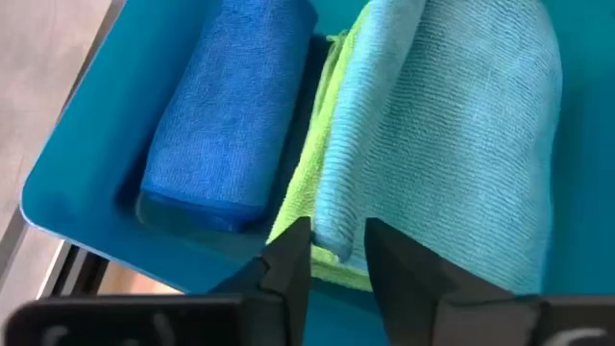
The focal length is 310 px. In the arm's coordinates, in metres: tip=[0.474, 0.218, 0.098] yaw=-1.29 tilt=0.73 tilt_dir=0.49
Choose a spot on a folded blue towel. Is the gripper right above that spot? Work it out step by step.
Folded blue towel: pixel (226, 115)
Where the gripper would land: (338, 230)
Error right in the picture: about -0.064 m
Error up in the picture: about 0.071 m
Picture right, in the arm's axes = (cos(yaw), sin(yaw)) = (cos(-1.29), sin(-1.29)) = (0.277, -0.961)
Picture up, in the arm's axes = (-sin(yaw), cos(yaw)) = (0.961, 0.277)
Move = error right * picture right + error up * picture up = -0.064 * (0.277, -0.961) + 0.071 * (0.961, 0.277) = (0.051, 0.081) m
Target = tip + move = (0.474, 0.218) + (0.051, 0.081) = (0.525, 0.299) m
Length of the move = sqrt(0.051^2 + 0.081^2) = 0.096 m
Lined up (within 0.02 m)? 0.096 >= 0.02, so no
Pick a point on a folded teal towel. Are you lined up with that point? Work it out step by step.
Folded teal towel: pixel (452, 135)
Where the gripper would land: (338, 230)
Error right in the picture: about 0.047 m
Error up in the picture: about 0.042 m
Picture right, in the arm's axes = (cos(yaw), sin(yaw)) = (cos(-1.29), sin(-1.29)) = (0.277, -0.961)
Picture up, in the arm's axes = (-sin(yaw), cos(yaw)) = (0.961, 0.277)
Move = error right * picture right + error up * picture up = 0.047 * (0.277, -0.961) + 0.042 * (0.961, 0.277) = (0.053, -0.034) m
Target = tip + move = (0.474, 0.218) + (0.053, -0.034) = (0.527, 0.184) m
Length of the move = sqrt(0.053^2 + (-0.034)^2) = 0.063 m
Lined up (within 0.02 m)? 0.063 >= 0.02, so no
